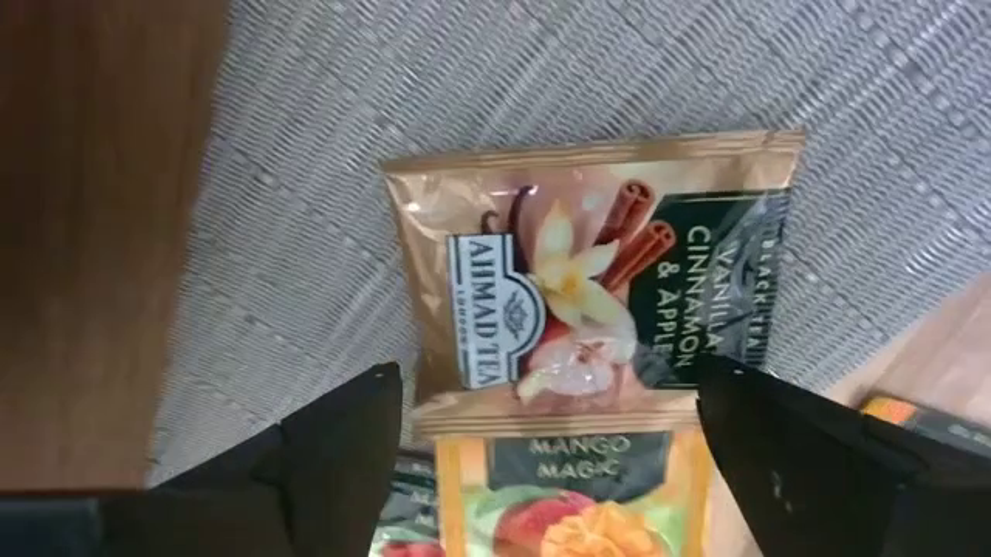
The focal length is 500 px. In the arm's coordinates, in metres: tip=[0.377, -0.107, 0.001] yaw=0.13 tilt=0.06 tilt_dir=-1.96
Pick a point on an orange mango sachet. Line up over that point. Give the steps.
Orange mango sachet: at (561, 494)
Spot straight below the gripper: (546, 371)
Offset right in the picture: about 0.003 m
Offset up in the picture: about -0.024 m
Picture right, in the arm's axes = (cos(yaw), sin(yaw)) = (cos(0.13), sin(0.13)) = (0.992, 0.130)
Picture up, in the arm's axes = (-sin(yaw), cos(yaw)) = (-0.130, 0.992)
Move = offset right * picture right + offset up * picture up = 0.003 * (0.992, 0.130) + (-0.024) * (-0.130, 0.992) = (0.006, -0.023) m
Target = tip + move = (0.377, -0.107) + (0.006, -0.023) = (0.383, -0.130) m
Distance to move = sqrt(0.006^2 + (-0.023)^2) = 0.024 m
Already lined up (within 0.02 m)? 0.024 >= 0.02, so no
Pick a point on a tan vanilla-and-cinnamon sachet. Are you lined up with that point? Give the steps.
Tan vanilla-and-cinnamon sachet: at (596, 265)
Spot straight below the gripper: (546, 371)
Offset right in the picture: about 0.008 m
Offset up in the picture: about 0.028 m
Picture right, in the arm's axes = (cos(yaw), sin(yaw)) = (cos(0.13), sin(0.13)) = (0.992, 0.130)
Picture up, in the arm's axes = (-sin(yaw), cos(yaw)) = (-0.130, 0.992)
Move = offset right * picture right + offset up * picture up = 0.008 * (0.992, 0.130) + 0.028 * (-0.130, 0.992) = (0.004, 0.029) m
Target = tip + move = (0.377, -0.107) + (0.004, 0.029) = (0.381, -0.078) m
Distance to move = sqrt(0.004^2 + 0.029^2) = 0.029 m
Lined up (within 0.02 m)? 0.029 >= 0.02, so no
